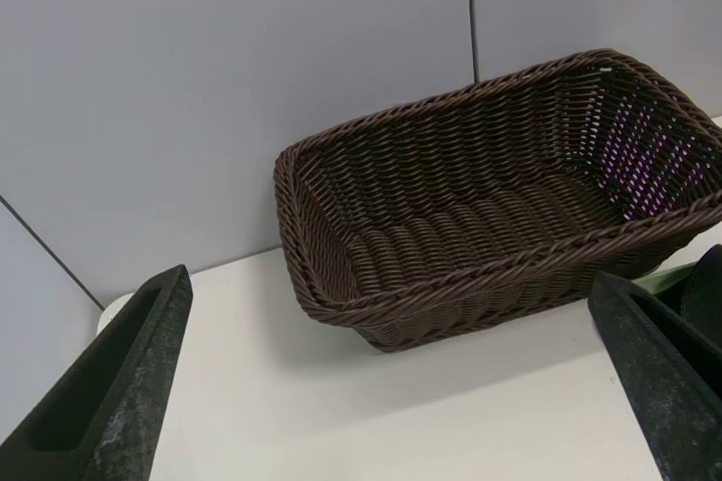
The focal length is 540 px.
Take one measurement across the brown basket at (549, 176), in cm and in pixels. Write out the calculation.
Physical size: about 18.8 cm
Edges: (482, 83), (548, 307)
Apparent size = sqrt((548 - 482)^2 + (307 - 83)^2) = 234 px
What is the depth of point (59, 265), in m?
0.506
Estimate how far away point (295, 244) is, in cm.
37.4
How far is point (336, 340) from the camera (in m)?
0.441
